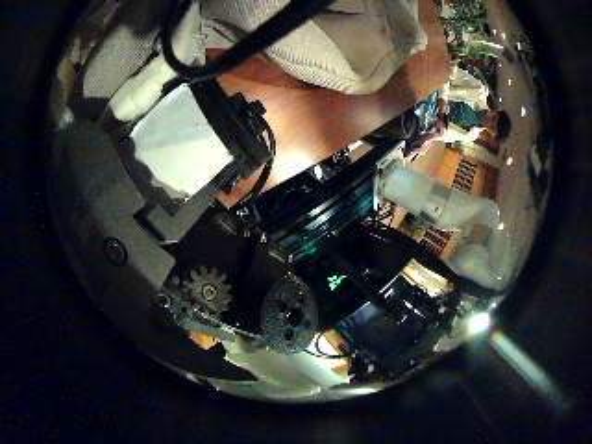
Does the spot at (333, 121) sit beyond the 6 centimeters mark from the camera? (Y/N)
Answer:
Y
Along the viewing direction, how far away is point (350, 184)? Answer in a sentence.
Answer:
The z-distance from the camera to point (350, 184) is 25.7 centimeters.
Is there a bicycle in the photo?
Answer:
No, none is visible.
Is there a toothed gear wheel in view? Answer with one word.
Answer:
Yes
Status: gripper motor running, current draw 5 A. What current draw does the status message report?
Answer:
5 A
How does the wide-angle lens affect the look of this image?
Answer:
The view is a strongly distorted circle with dark areas around it.
